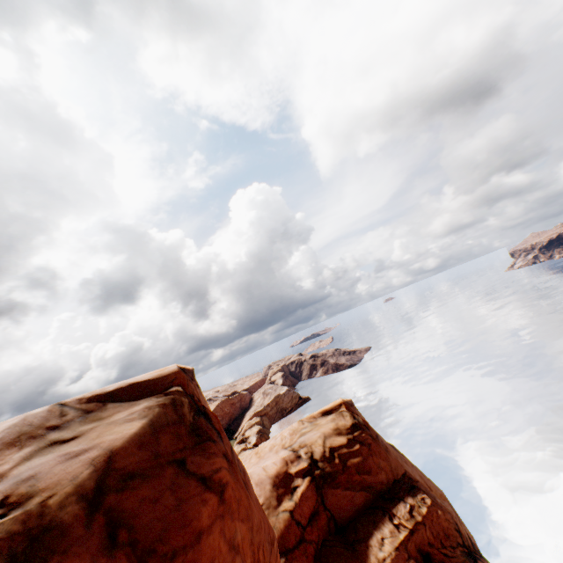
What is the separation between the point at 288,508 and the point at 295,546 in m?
1.68

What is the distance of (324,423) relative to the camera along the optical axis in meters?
23.0

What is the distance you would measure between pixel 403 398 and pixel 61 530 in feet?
246

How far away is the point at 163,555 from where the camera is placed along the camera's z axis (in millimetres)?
4770

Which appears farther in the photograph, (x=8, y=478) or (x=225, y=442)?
(x=225, y=442)

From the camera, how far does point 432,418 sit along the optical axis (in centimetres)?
5403

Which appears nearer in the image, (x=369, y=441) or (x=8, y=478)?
(x=8, y=478)

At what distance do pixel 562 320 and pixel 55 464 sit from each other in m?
102

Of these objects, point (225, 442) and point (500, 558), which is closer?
point (225, 442)

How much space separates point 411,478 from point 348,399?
28.1 ft

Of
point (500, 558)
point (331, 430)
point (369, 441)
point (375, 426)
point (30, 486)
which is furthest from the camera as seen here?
point (375, 426)

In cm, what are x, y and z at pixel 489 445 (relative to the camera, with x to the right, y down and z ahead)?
(3019, 2380, 4084)

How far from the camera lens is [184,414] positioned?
25.6 ft

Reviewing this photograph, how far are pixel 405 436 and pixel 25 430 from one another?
59.3 metres

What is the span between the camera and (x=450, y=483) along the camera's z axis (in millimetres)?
37250

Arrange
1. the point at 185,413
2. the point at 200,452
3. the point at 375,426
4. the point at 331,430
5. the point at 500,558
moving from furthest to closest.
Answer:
the point at 375,426 > the point at 500,558 > the point at 331,430 > the point at 185,413 > the point at 200,452

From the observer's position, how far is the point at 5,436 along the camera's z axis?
616cm

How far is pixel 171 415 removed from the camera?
7.59 m

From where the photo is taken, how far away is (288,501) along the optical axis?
1588 cm

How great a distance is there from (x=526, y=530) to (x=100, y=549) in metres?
41.0

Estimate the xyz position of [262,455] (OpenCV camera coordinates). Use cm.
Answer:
(-144, 1318, 2136)

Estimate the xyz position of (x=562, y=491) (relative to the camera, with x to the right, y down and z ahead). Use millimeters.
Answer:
(29969, 22371, 30016)

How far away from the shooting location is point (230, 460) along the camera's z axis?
7520 mm
